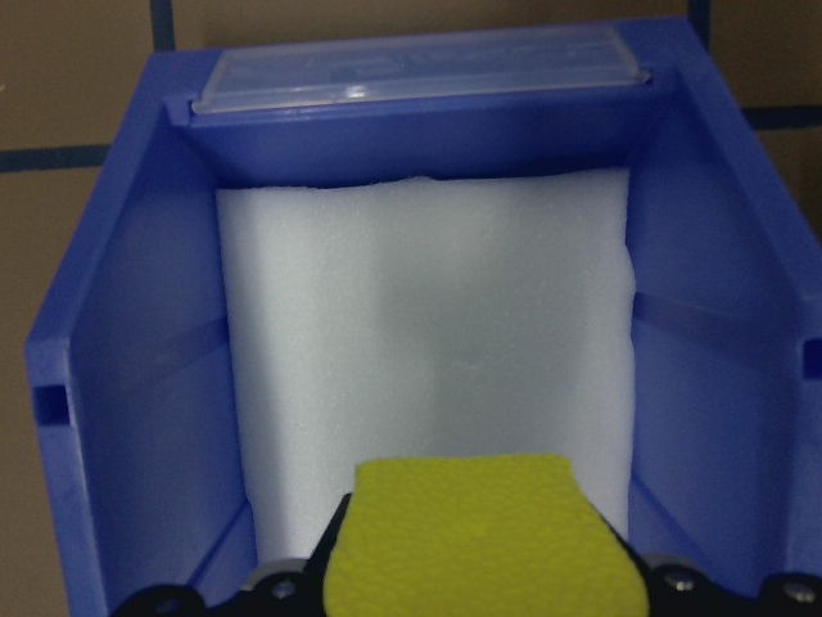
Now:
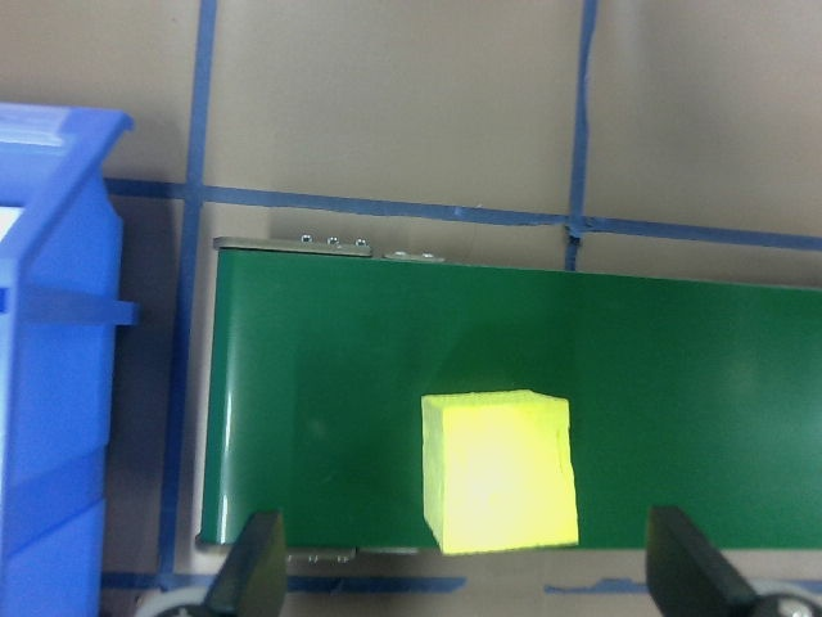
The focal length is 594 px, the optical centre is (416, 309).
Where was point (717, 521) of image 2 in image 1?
out of view
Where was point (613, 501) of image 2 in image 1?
out of view
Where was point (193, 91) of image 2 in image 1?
out of view
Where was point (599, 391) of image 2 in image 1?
out of view
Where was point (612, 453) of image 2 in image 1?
out of view
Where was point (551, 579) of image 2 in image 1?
out of view
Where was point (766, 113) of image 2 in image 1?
out of view
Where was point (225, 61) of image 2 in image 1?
out of view
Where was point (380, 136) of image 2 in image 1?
out of view
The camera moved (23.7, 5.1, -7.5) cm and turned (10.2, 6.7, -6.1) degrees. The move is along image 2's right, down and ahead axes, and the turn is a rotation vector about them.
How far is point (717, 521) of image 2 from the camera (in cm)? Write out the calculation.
Same point in image 1: out of view, so can't triangulate
Estimated depth ~ 32.3 cm
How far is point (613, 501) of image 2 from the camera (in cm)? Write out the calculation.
Same point in image 1: out of view, so can't triangulate
Estimated depth ~ 31.7 cm
